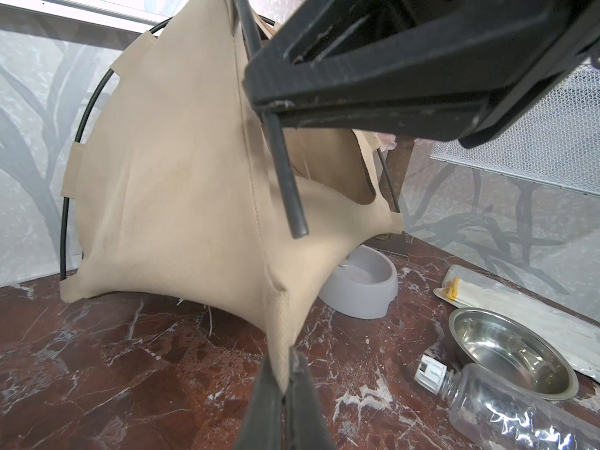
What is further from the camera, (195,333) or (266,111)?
(195,333)

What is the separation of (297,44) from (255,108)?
23 mm

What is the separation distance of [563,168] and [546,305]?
0.842ft

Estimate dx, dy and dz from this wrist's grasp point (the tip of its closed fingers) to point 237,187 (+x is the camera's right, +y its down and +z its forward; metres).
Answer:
(-0.022, -0.066, 0.017)

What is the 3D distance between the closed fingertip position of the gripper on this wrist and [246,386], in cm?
25.1

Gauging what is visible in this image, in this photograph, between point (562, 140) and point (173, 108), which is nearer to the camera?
point (173, 108)

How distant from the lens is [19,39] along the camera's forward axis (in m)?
0.33

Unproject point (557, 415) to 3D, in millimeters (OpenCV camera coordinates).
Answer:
(243, 170, 258)

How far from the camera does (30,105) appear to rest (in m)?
0.36

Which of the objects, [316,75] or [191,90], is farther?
[191,90]

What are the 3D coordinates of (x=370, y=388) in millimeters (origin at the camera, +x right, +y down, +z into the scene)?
(86, 190, 322)

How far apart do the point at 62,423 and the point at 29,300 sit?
9.07 inches

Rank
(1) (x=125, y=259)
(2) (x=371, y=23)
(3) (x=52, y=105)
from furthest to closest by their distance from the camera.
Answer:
(3) (x=52, y=105), (1) (x=125, y=259), (2) (x=371, y=23)

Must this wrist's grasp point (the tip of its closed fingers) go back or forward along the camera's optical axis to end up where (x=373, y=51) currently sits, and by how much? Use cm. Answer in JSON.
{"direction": "back", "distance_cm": 2.4}

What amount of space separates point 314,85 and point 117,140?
0.608 feet

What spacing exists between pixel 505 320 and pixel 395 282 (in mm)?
157

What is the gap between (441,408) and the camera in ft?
1.03

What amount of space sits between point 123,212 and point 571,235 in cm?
78.5

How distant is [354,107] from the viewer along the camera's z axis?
85 millimetres

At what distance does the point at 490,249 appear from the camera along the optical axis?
0.67 metres

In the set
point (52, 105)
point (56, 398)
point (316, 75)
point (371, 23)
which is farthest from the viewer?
point (52, 105)

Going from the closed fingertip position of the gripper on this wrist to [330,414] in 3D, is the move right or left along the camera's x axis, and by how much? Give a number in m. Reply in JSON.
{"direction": "right", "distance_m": 0.039}

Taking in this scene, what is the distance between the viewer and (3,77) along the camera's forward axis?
0.33 m

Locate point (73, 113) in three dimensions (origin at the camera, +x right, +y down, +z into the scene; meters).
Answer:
(-0.379, -0.175, 0.395)

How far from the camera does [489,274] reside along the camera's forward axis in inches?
23.48

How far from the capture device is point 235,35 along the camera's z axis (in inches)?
4.48

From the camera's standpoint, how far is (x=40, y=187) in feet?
1.30
